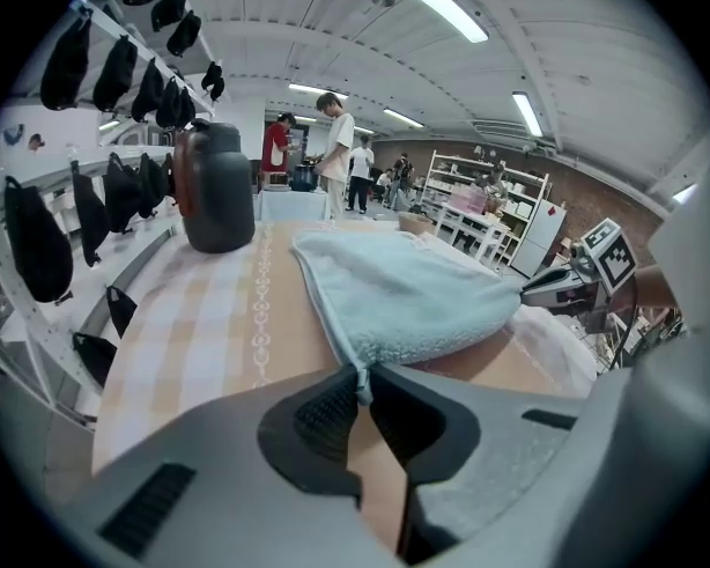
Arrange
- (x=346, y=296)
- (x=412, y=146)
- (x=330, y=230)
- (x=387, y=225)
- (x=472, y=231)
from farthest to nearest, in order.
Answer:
(x=412, y=146) → (x=472, y=231) → (x=387, y=225) → (x=330, y=230) → (x=346, y=296)

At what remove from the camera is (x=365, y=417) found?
129mm

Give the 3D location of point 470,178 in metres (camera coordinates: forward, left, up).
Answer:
(3.273, -2.718, 2.486)

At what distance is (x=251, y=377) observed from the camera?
129 millimetres

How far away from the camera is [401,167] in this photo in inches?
181.24

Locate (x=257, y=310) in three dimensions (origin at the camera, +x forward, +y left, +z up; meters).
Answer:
(0.189, 0.115, -0.032)

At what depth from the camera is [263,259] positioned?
278mm

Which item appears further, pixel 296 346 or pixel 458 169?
pixel 458 169

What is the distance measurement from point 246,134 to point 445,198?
5.766 metres

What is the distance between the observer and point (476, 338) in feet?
0.518

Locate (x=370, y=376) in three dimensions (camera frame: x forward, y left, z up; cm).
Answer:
(9.8, -0.9, -5.6)

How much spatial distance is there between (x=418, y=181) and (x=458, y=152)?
147.3cm

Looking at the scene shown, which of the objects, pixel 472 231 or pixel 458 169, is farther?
pixel 458 169

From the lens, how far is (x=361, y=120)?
449.8 cm

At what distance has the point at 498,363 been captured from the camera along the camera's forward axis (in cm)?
16.4

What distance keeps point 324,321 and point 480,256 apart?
2227 millimetres

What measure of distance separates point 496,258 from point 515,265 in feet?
1.418

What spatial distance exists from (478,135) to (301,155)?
17.460ft

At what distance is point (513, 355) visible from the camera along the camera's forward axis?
0.174 meters

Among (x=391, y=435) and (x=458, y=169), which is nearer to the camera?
(x=391, y=435)

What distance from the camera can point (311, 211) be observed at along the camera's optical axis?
1563 millimetres

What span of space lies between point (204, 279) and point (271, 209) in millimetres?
1488

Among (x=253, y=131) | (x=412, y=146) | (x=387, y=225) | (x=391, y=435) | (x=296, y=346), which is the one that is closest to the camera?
(x=391, y=435)
